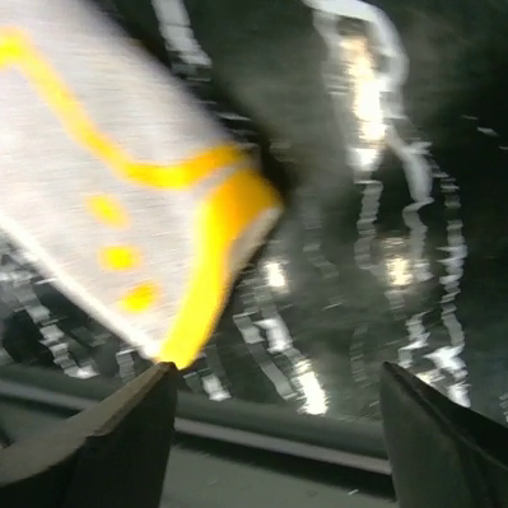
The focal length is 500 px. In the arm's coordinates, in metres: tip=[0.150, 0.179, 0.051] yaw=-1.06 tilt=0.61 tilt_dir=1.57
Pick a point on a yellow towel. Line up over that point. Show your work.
Yellow towel: at (21, 102)
Spot straight below the gripper: (332, 315)
Gap right in the picture ≈ -0.126 m
Gap up in the picture ≈ 0.061 m
Picture right, in the arm's axes = (cos(yaw), sin(yaw)) = (cos(-1.06), sin(-1.06)) = (0.489, -0.872)
Picture up, in the arm's axes = (-sin(yaw), cos(yaw)) = (0.872, 0.489)
Move = gap right × picture right + gap up × picture up = -0.126 × (0.489, -0.872) + 0.061 × (0.872, 0.489) = (-0.008, 0.140) m
Target = tip + move = (0.150, 0.179) + (-0.008, 0.140) = (0.142, 0.319) m
Distance to move = √((-0.008)² + 0.140²) = 0.140 m
Lined up to begin with (within 0.02 m)? 0.140 ≥ 0.02, so no
